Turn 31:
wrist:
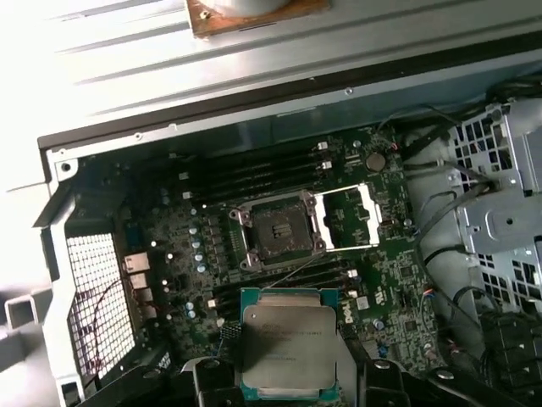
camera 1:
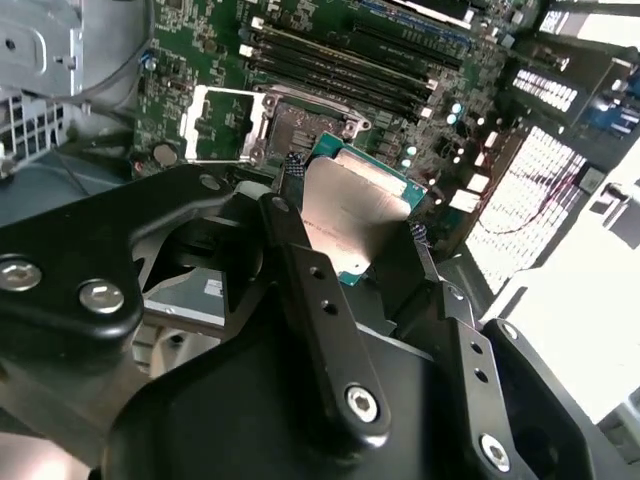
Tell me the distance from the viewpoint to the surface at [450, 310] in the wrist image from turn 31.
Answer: Approx. 37.5 centimeters
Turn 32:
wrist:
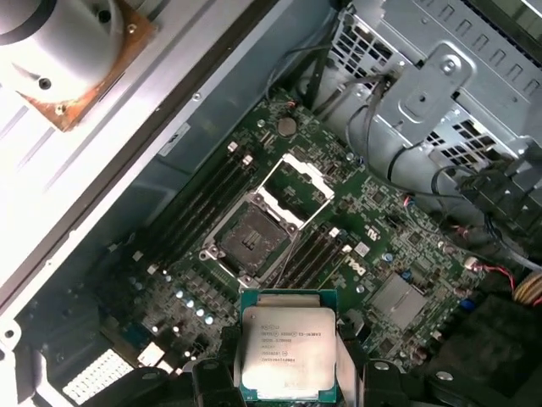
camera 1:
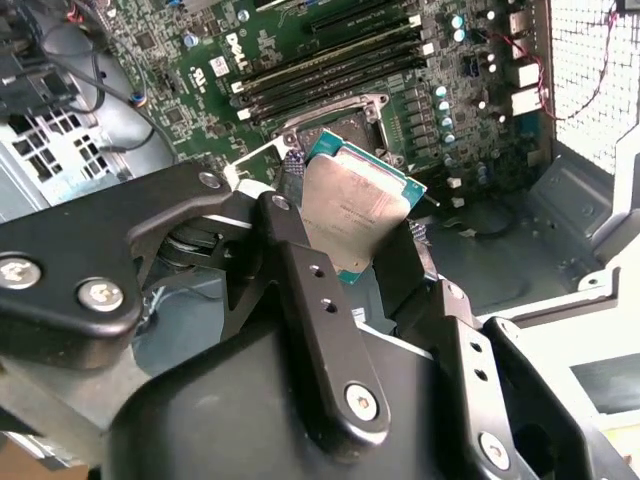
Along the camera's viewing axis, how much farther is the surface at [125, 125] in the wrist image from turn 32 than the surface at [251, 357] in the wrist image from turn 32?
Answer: Approx. 22.8 centimeters
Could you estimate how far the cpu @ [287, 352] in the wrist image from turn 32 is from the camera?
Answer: Approx. 15.1 centimeters
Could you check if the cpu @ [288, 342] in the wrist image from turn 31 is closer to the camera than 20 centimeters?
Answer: Yes
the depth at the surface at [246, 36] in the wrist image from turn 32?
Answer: Approx. 20.8 centimeters
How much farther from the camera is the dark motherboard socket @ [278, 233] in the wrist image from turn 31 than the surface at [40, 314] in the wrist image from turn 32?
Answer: 11.6 centimeters
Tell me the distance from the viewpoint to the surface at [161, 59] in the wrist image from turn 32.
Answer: Approx. 38.1 centimeters
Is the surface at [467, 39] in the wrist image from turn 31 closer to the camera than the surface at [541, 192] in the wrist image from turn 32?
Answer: No
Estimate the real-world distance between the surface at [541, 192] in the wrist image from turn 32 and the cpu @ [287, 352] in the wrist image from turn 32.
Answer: Approx. 26.9 centimeters
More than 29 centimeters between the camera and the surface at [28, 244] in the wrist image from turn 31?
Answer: Yes
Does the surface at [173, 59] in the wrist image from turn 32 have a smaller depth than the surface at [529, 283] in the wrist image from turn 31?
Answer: No
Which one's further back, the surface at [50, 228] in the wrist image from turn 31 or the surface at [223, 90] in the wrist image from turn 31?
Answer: The surface at [223, 90] in the wrist image from turn 31
